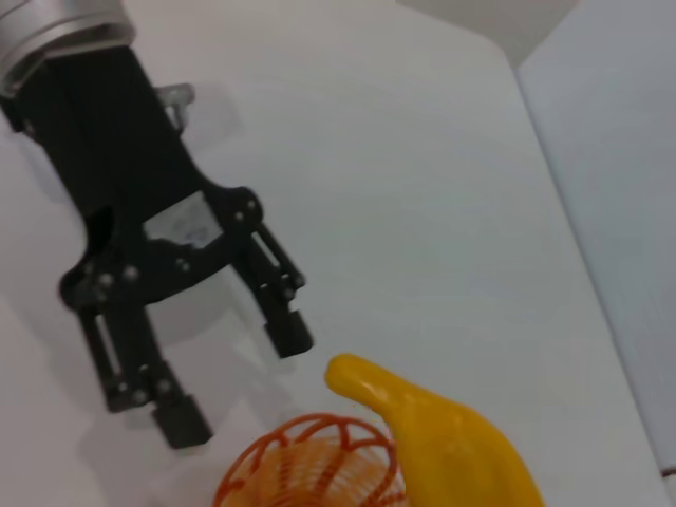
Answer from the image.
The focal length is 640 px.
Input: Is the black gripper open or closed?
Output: Open
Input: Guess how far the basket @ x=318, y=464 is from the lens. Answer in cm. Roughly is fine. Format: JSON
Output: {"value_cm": 30}
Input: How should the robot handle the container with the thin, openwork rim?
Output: Grip the rim gently
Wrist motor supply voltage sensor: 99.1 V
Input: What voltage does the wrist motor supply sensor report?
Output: The wrist motor supply sensor reports 99.1 V.
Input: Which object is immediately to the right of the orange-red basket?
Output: The smooth yellow object
